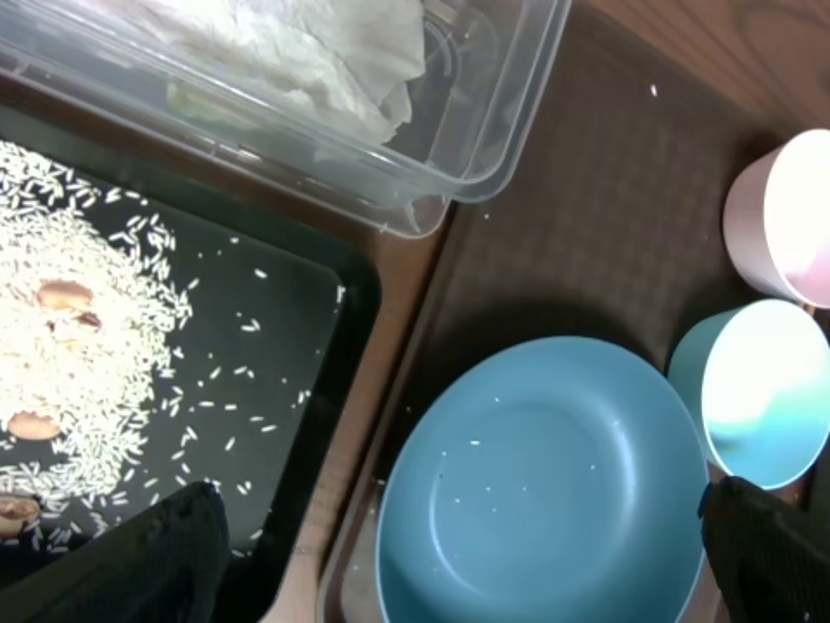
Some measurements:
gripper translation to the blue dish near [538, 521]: right by 0.047 m, down by 0.187 m, forward by 0.176 m
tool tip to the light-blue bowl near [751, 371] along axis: 0.265 m
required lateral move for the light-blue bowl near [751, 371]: right
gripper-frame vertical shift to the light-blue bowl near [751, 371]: down by 0.138 m
